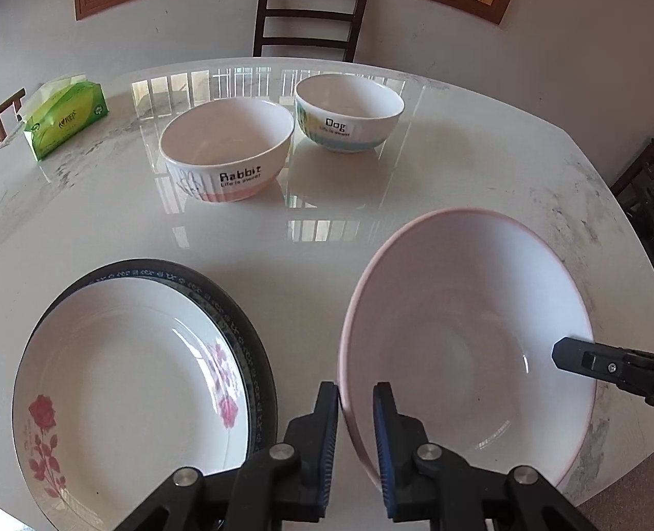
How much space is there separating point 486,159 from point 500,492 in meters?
0.433

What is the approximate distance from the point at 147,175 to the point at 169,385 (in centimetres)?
22.8

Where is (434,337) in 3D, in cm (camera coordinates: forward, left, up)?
(16.1, -5.8, -3.9)

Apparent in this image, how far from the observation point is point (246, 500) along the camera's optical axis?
5.2 centimetres

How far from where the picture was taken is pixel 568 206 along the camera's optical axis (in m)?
0.372

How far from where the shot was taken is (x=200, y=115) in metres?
0.262

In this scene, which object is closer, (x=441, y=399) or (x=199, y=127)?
(x=441, y=399)

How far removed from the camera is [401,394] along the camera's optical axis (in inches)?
5.68

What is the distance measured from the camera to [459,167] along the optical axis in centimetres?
36.0

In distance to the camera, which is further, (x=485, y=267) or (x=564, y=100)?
(x=564, y=100)

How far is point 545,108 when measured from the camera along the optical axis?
1.127 metres

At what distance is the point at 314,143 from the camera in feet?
1.122

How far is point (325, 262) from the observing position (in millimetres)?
249

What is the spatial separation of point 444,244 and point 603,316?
0.958ft

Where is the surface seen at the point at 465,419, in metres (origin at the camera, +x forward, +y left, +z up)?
(0.147, -0.076, -0.083)

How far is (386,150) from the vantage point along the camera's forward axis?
1.156 ft

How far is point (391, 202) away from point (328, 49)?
979mm

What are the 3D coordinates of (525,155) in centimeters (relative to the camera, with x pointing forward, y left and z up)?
(43.0, -32.3, 19.7)

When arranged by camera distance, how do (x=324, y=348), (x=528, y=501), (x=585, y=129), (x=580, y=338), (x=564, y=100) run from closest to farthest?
1. (x=528, y=501)
2. (x=580, y=338)
3. (x=324, y=348)
4. (x=564, y=100)
5. (x=585, y=129)

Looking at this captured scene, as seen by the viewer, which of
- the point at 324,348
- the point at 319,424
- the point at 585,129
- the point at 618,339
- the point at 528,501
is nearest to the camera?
the point at 528,501

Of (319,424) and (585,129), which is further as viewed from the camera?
(585,129)

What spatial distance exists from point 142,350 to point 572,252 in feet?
1.506

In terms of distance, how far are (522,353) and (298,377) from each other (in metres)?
0.144
